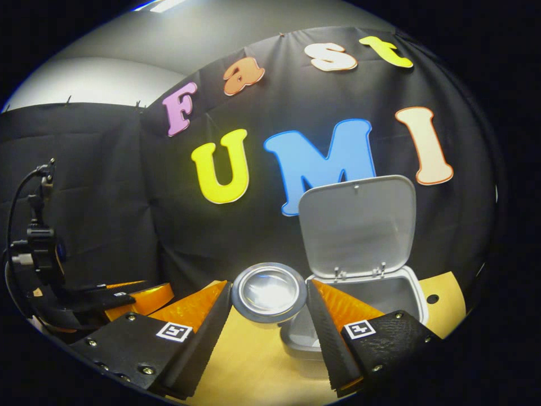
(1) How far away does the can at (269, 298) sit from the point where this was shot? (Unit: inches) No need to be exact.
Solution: 5 in.
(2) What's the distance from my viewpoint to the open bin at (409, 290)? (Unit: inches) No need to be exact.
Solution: 8 in.
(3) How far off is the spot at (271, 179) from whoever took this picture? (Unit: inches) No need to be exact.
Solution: 23 in.
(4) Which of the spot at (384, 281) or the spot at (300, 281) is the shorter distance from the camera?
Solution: The spot at (300, 281).
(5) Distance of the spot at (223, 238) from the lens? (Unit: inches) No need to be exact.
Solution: 27 in.
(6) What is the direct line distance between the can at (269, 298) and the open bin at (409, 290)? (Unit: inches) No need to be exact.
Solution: 11 in.
